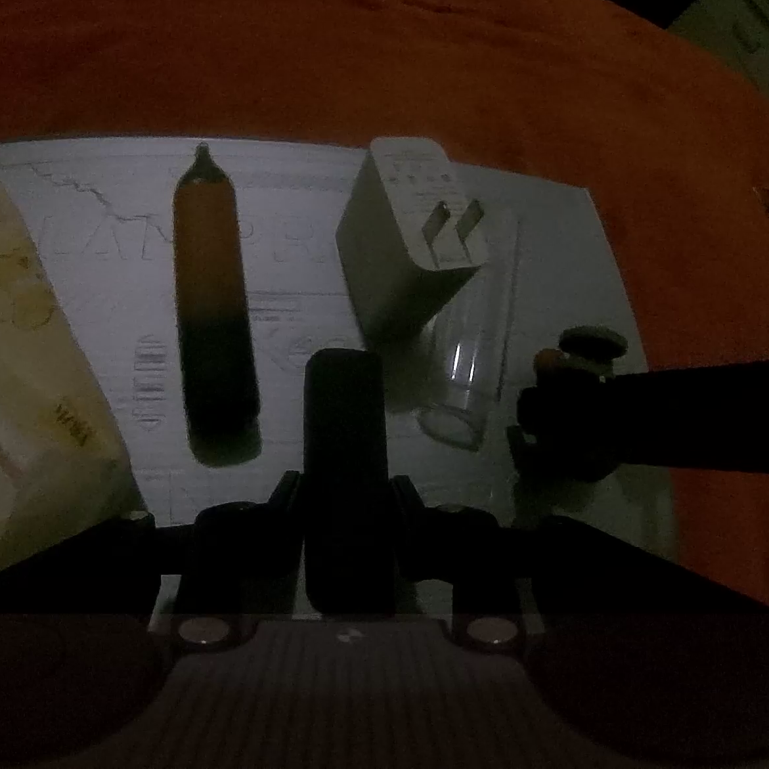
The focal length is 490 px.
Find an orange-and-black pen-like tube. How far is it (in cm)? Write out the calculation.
Location: (213, 303)
Opposite edges: (176, 310), (247, 301)
Span in the image = √((247 - 176)² + (310 - 301)²) = 72 px
Actual span ≈ 2.5 cm
Depth = focal length · actual span / span in the image = 490 · 2.5 / 72 = 17.0 cm
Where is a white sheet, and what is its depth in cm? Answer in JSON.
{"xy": [564, 257], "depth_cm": 23.2}
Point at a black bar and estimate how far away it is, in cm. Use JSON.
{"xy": [345, 441], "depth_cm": 15.0}
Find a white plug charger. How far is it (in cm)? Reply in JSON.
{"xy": [406, 244], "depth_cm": 14.3}
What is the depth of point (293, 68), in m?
0.28
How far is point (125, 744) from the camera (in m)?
0.04
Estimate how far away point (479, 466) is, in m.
0.19
